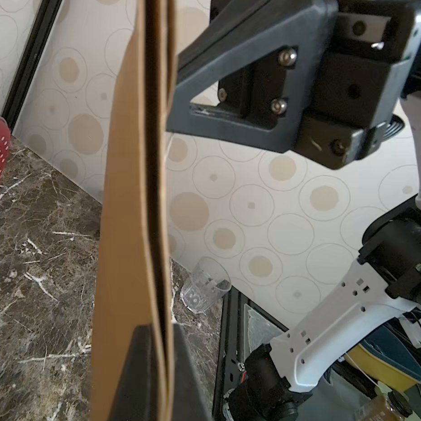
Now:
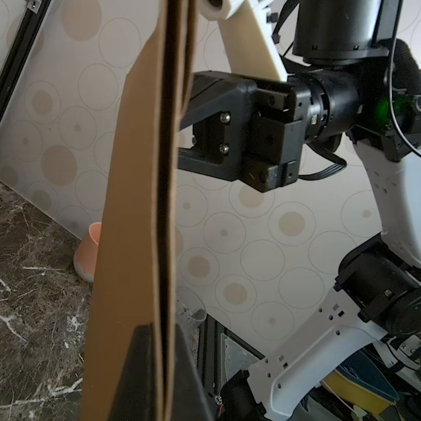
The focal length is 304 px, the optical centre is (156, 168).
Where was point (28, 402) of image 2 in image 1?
[60, 356]
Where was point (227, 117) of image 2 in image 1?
moved
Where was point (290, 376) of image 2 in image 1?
[313, 352]
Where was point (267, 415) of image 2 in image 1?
[292, 388]
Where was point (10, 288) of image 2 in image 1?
[41, 251]
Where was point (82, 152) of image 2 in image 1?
[108, 121]
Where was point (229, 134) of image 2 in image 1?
moved
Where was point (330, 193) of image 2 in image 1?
[369, 167]
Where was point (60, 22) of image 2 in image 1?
out of view
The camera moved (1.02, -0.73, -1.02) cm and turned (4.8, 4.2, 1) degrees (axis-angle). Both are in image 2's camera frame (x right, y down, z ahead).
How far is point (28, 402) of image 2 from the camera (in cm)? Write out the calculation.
Match in image 1: (60, 356)
Lens distortion: small, but non-square pixels can throw off triangulation
Depth ~ 41.6 cm
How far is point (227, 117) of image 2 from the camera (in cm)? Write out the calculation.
Match in image 1: it moved, so can't triangulate
Depth ~ 20.4 cm
